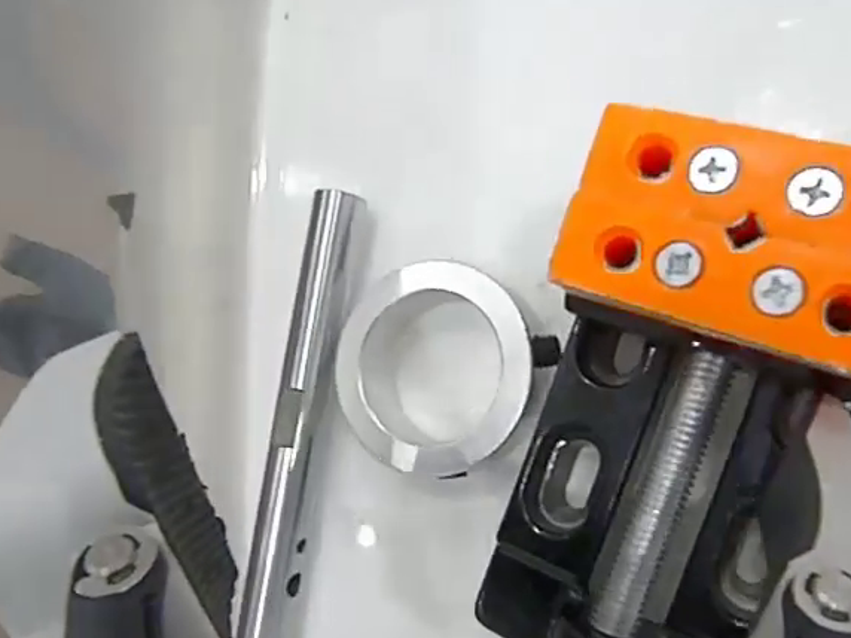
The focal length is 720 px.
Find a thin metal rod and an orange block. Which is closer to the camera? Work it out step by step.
Thin metal rod: at (302, 394), depth: about 18.3 cm
Orange block: at (819, 252), depth: about 10.7 cm
Depths: 10.7 < 18.3
Answer: orange block
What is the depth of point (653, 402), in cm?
12.6
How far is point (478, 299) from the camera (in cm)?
16.4
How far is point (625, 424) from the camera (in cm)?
12.8
